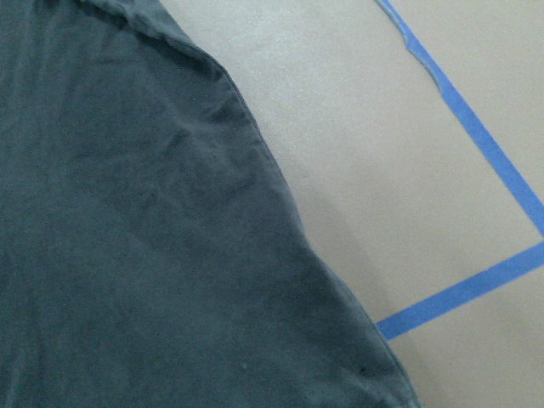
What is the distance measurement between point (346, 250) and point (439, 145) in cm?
7.9

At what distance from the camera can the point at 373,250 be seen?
0.205 meters

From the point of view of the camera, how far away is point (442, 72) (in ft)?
0.765

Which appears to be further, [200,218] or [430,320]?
[200,218]

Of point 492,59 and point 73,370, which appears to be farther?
point 492,59

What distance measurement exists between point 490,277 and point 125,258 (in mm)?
190

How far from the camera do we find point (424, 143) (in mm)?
220

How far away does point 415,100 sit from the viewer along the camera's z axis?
230 mm

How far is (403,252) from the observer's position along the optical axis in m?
0.202

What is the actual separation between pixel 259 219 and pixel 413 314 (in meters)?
0.090

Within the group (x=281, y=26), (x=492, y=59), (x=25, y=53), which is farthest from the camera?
(x=25, y=53)

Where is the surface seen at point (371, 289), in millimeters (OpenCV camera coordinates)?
(50, 44, 199)

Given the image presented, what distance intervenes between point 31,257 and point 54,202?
0.114 ft

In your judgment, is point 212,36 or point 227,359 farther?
point 212,36

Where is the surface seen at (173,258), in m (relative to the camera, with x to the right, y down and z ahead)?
(-0.054, 0.030, 0.213)

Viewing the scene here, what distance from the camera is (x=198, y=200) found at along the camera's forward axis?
0.731 feet

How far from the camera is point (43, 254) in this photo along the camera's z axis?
225mm

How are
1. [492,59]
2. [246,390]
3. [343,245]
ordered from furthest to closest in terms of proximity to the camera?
[492,59], [343,245], [246,390]

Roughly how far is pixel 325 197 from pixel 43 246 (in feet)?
0.540

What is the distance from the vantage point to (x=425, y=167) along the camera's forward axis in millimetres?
216

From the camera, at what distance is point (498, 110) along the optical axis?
221 mm

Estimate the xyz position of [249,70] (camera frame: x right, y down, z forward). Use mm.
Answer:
(-15, -86, 254)

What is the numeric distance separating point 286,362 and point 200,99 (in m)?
0.163
